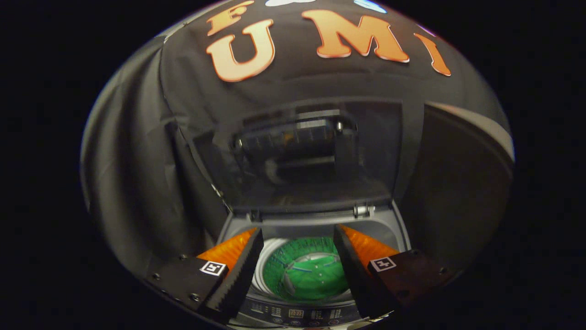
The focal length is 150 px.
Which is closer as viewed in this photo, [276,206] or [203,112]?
[276,206]

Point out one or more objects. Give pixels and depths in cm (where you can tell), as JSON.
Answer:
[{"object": "green garment", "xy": [306, 275]}, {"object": "lid hinge", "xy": [364, 211], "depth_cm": 26.2}, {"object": "control panel", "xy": [298, 314]}, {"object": "top-loading washing machine", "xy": [380, 229], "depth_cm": 23.6}]

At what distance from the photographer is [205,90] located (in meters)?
0.51

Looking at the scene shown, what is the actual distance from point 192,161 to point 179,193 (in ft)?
0.67

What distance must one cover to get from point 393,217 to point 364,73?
1.727ft

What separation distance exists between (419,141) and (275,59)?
2.352ft

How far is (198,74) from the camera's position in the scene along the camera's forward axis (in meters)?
0.45

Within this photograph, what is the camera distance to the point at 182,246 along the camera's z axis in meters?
0.51

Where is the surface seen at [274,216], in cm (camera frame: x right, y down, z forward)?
(-4.9, 11.5, 31.5)

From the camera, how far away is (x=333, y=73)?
1.341 feet

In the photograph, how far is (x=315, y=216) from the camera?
0.29 metres

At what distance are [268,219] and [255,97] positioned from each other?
51.7 cm

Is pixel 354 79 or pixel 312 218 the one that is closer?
pixel 312 218

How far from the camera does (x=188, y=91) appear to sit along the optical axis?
0.48 metres

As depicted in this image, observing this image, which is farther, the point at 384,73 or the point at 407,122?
the point at 407,122

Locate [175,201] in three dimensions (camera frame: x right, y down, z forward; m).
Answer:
(-0.601, 0.174, 0.546)

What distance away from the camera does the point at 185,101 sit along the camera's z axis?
50.2cm

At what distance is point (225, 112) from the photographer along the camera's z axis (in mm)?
579
